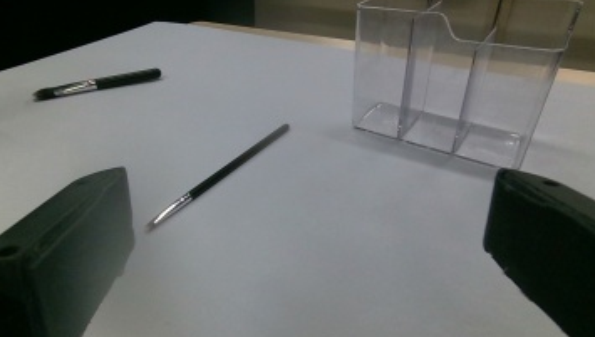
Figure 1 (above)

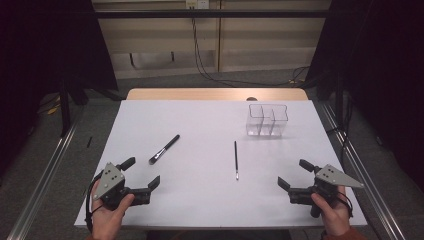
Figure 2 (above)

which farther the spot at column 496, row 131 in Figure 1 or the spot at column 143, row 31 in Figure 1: the spot at column 143, row 31 in Figure 1
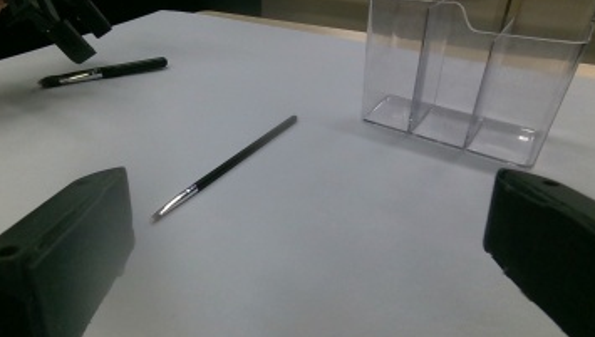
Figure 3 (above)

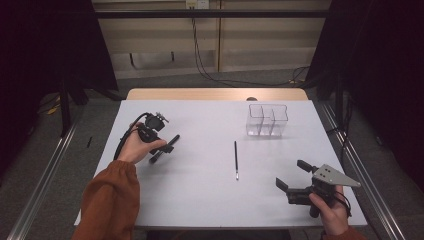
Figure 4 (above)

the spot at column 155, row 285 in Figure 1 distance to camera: 0.19 m
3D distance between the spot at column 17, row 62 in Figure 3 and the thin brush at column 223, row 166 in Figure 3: 0.41 m
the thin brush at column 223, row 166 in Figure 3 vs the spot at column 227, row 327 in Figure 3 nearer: the spot at column 227, row 327 in Figure 3
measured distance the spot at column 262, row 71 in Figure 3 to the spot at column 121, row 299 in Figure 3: 0.29 m
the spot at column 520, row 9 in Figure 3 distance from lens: 0.25 m
